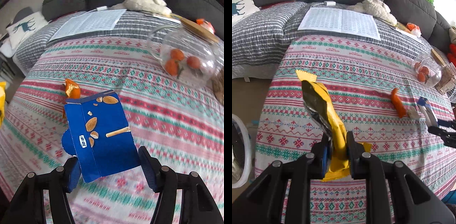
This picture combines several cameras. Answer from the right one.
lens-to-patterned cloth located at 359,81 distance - 26.1 cm
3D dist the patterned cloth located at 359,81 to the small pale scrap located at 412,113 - 16.0 cm
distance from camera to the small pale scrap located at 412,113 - 24.2 cm
